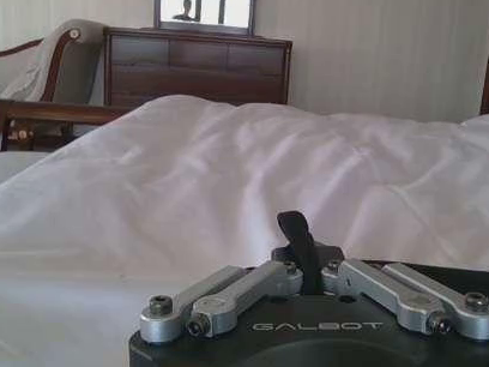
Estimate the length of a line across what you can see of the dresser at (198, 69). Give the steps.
Physical size ≈ 113.9 cm
Edge pixels: (104, 67), (288, 72)
Apparent size = √((288 − 104)² + (72 − 67)²) = 184 px
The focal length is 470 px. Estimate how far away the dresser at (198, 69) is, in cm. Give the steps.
Distance = focal length × physical size / apparent size = 470 × 113.9 / 184 = 290.9 cm
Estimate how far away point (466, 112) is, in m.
3.703
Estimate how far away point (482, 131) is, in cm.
132.9
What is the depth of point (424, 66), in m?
3.602
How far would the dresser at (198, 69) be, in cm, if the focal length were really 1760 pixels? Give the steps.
Distance = focal length × physical size / apparent size = 1760 × 113.9 / 184 = 1089.5 cm
